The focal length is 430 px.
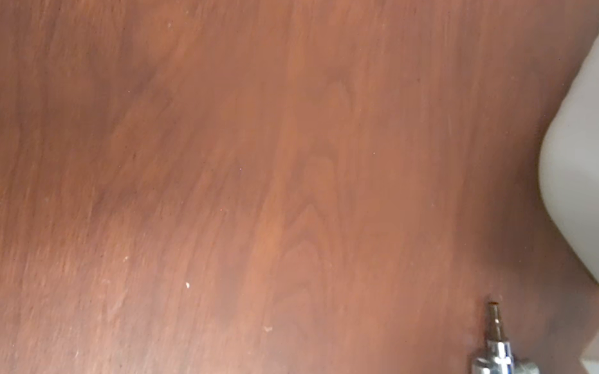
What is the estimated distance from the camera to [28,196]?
0.136m

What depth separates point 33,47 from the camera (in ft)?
0.434

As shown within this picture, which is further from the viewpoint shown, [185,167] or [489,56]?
[489,56]

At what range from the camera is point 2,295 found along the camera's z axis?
0.443 feet

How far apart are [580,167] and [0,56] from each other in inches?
11.02

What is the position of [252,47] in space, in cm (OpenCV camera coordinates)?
(-2.1, -5.6, 18.0)

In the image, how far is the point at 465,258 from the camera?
26.3 cm

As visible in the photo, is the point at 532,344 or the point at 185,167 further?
the point at 532,344

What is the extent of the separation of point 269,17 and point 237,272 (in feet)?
0.340

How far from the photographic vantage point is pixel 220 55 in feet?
0.566

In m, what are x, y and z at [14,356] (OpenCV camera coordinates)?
(-0.100, 0.057, 0.139)

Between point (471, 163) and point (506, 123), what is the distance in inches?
1.37

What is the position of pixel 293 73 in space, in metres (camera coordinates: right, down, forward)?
(-0.004, -0.047, 0.193)

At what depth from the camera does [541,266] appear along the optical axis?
29.9 centimetres

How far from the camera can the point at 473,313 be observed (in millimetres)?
269

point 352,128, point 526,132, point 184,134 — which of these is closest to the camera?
point 184,134

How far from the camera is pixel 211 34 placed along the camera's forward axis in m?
0.169

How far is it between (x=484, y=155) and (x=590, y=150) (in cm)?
4.7

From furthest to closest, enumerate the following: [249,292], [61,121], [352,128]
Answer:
1. [352,128]
2. [249,292]
3. [61,121]

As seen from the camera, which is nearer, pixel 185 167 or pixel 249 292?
pixel 185 167

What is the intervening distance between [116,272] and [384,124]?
0.464 ft

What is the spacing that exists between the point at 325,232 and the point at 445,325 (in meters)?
0.093

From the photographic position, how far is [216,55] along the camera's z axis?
0.563 feet
